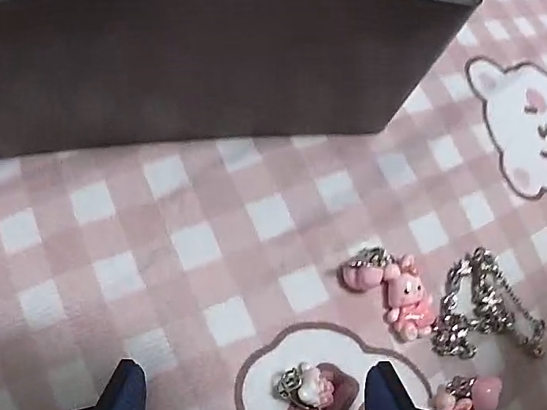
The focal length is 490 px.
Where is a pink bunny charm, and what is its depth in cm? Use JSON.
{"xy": [409, 308], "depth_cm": 14.4}
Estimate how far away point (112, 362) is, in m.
0.127
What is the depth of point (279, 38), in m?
0.108
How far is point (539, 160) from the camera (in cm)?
17.4
